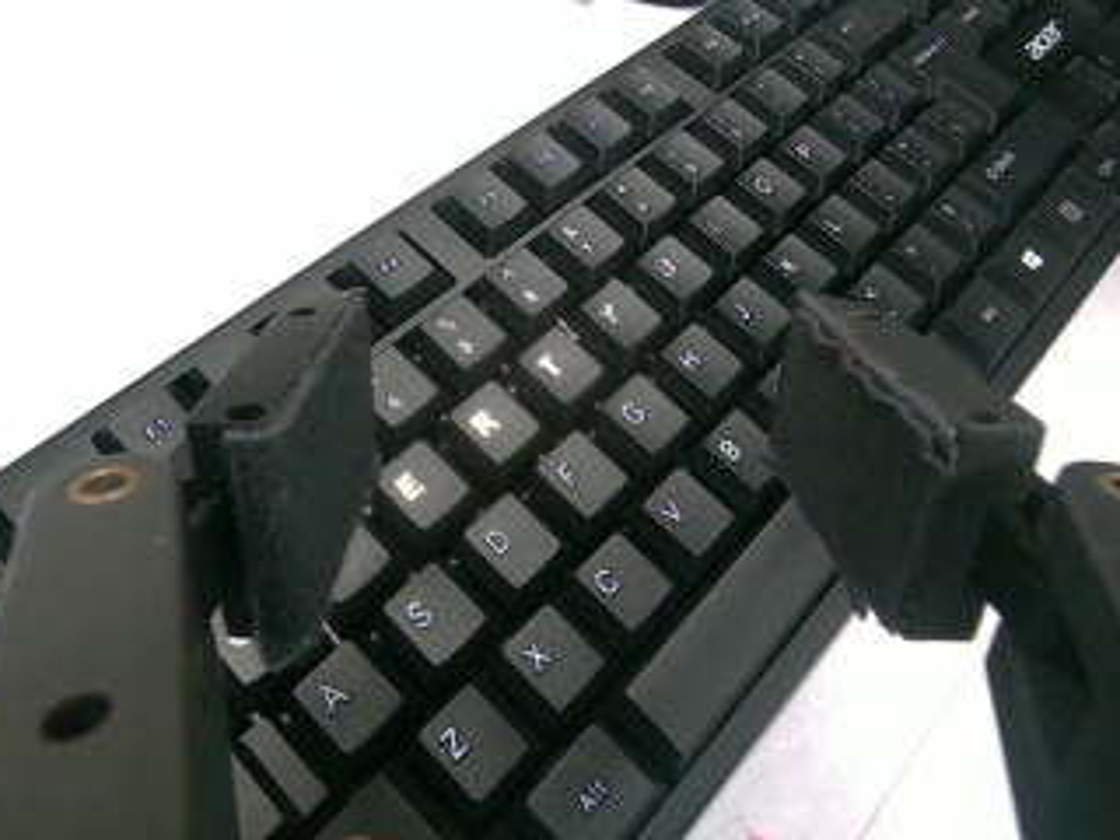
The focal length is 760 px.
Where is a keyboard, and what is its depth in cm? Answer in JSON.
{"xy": [915, 155], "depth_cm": 19.5}
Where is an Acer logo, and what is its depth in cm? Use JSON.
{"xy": [1048, 36], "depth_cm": 23.4}
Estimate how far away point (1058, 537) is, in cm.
6.7
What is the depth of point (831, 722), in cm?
14.7
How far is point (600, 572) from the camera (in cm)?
13.7
